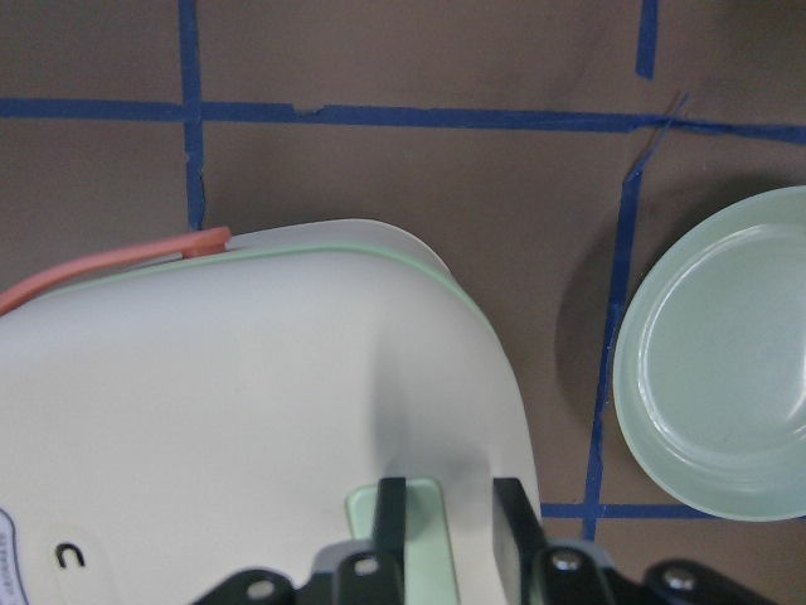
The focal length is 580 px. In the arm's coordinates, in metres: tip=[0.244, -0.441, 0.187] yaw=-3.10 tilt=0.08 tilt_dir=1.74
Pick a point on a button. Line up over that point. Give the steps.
Button: pixel (428, 540)
Going straight down, the gripper lands at: (447, 500)
Offset right in the picture: about -0.005 m
Offset up in the picture: about -0.011 m
Picture right, in the arm's axes = (cos(yaw), sin(yaw)) = (cos(-3.10), sin(-3.10)) = (-0.999, -0.042)
Picture up, in the arm's axes = (-sin(yaw), cos(yaw)) = (0.042, -0.999)
Move = offset right * picture right + offset up * picture up = -0.005 * (-0.999, -0.042) + (-0.011) * (0.042, -0.999) = (0.005, 0.011) m
New position = tip + move = (0.244, -0.441) + (0.005, 0.011) = (0.249, -0.430) m
Distance to move = sqrt(0.005^2 + 0.011^2) = 0.012 m
Lined up to begin with (within 0.02 m)? 0.012 < 0.02, so yes
